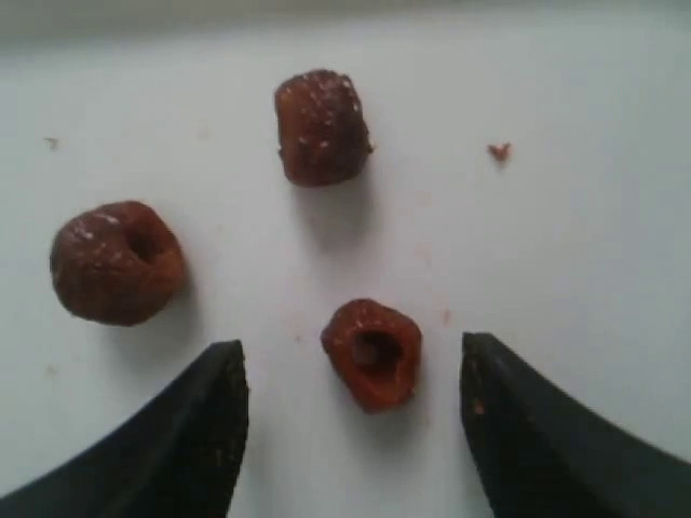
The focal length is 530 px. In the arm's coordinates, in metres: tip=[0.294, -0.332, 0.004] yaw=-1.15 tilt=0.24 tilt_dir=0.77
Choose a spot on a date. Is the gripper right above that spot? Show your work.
Date: pixel (375, 352)
Spot straight below the gripper: (352, 370)
Gap right in the image ≈ 0.005 m
Gap up in the image ≈ 0.002 m
Image right, in the arm's axes = (cos(yaw), sin(yaw)) = (cos(-1.15), sin(-1.15)) = (0.408, -0.913)
Image up, in the arm's axes = (-sin(yaw), cos(yaw)) = (0.913, 0.408)
Move = gap right × image right + gap up × image up = 0.005 × (0.408, -0.913) + 0.002 × (0.913, 0.408) = (0.004, -0.004) m
Target = tip + move = (0.294, -0.332) + (0.004, -0.004) = (0.298, -0.336) m
Distance to move = √(0.004² + (-0.004)²) = 0.006 m
Lined up (within 0.02 m)? 0.006 < 0.02, so yes
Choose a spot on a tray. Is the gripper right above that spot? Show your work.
Tray: pixel (561, 239)
Spot straight below the gripper: (352, 370)
Gap right in the image ≈ 0.049 m
Gap up in the image ≈ 0.029 m
Image right, in the arm's axes = (cos(yaw), sin(yaw)) = (cos(-1.15), sin(-1.15)) = (0.408, -0.913)
Image up, in the arm's axes = (-sin(yaw), cos(yaw)) = (0.913, 0.408)
Move = gap right × image right + gap up × image up = 0.049 × (0.408, -0.913) + 0.029 × (0.913, 0.408) = (0.046, -0.033) m
Target = tip + move = (0.294, -0.332) + (0.046, -0.033) = (0.340, -0.365) m
Distance to move = √(0.046² + (-0.033)²) = 0.057 m
Lined up (within 0.02 m)? 0.057 ≥ 0.02, so no
